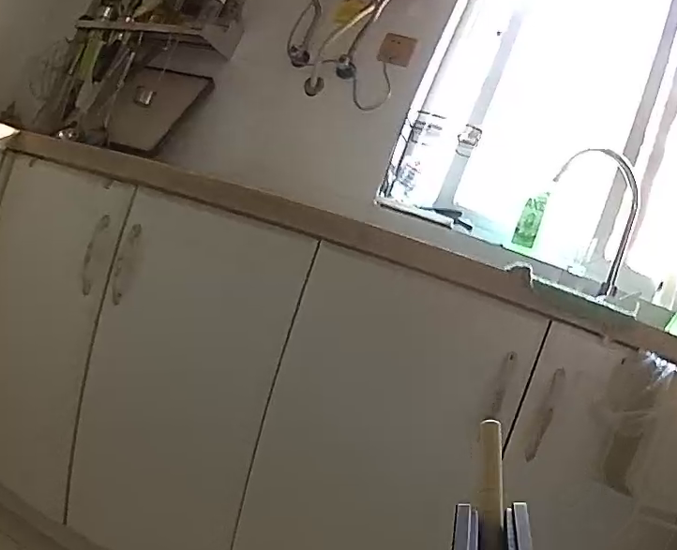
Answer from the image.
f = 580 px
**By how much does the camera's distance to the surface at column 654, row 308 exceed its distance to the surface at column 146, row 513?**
approximately 0.25 m

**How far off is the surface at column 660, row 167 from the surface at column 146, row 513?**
approximately 1.49 m

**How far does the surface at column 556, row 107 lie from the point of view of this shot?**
approximately 1.47 m

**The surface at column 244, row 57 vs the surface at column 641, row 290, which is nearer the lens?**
the surface at column 641, row 290

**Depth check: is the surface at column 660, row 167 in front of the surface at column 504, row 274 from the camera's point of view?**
no

